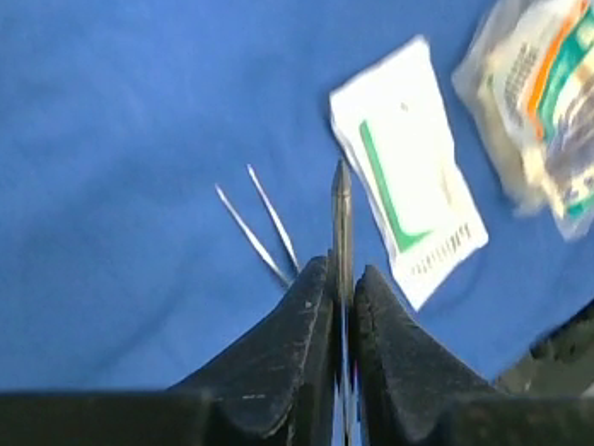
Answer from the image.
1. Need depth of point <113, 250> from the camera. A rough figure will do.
26 centimeters
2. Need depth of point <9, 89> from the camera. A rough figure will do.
22 centimeters
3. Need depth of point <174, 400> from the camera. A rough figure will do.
3 centimeters
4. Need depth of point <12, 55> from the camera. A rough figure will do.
22 centimeters
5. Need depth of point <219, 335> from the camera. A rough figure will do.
30 centimeters
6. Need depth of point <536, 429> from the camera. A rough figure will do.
3 centimeters
